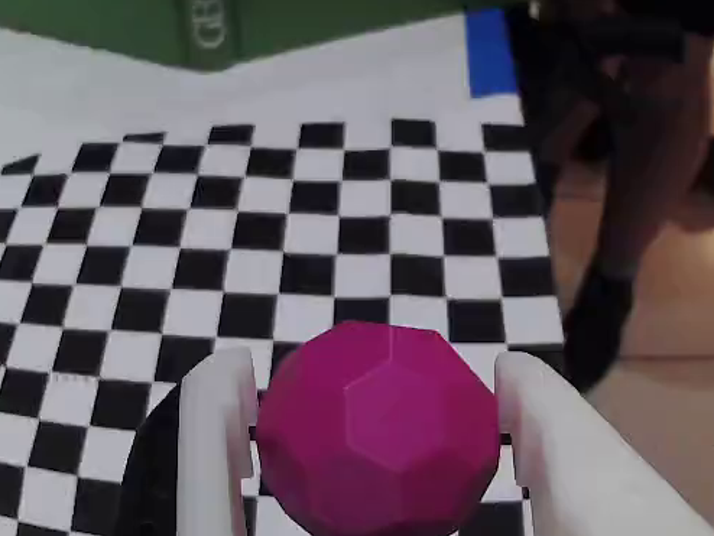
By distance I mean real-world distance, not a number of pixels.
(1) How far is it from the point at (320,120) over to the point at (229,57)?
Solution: 64 mm
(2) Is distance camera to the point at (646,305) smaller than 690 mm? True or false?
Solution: false
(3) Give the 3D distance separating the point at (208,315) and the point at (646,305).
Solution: 1116 mm
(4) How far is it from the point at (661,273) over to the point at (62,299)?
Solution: 1204 mm
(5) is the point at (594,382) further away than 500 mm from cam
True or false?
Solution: true
